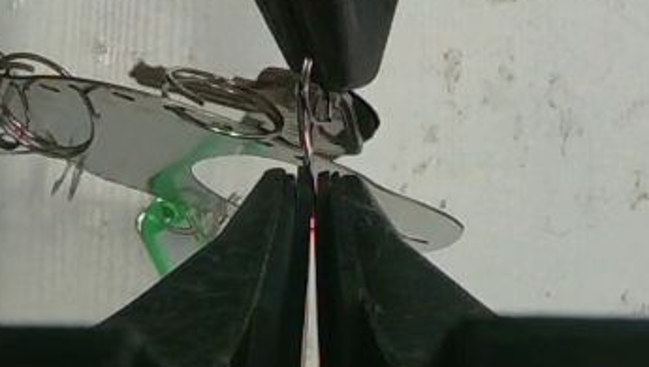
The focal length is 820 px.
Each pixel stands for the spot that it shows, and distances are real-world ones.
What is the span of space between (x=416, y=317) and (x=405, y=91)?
305 millimetres

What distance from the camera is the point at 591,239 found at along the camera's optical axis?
0.429 meters

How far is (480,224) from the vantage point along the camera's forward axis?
398mm

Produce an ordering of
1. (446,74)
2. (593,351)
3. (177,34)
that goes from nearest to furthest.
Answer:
(593,351) → (177,34) → (446,74)

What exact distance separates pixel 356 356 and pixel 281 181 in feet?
0.191

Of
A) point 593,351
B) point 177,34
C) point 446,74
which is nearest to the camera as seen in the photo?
point 593,351

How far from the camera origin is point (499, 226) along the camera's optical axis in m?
0.403

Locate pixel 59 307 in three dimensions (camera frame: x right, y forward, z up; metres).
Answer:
(-0.099, 0.311, -0.046)

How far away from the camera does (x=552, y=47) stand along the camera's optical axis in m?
0.423

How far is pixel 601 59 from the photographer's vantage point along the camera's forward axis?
0.438 metres

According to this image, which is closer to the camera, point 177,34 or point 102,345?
point 102,345

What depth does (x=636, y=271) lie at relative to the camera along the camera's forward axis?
1.451 feet

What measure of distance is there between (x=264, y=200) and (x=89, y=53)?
21.6cm

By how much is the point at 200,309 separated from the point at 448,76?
0.323 meters

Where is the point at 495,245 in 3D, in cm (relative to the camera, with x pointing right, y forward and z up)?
(8.3, 40.2, -2.9)

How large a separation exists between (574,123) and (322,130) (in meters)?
0.310

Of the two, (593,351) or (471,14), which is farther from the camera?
(471,14)

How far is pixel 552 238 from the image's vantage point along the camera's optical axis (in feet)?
1.369

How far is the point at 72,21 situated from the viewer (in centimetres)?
31.5

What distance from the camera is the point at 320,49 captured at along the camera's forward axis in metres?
0.132

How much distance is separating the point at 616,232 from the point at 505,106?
95 mm

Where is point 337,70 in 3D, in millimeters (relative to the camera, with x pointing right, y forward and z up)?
(2, 136, 19)
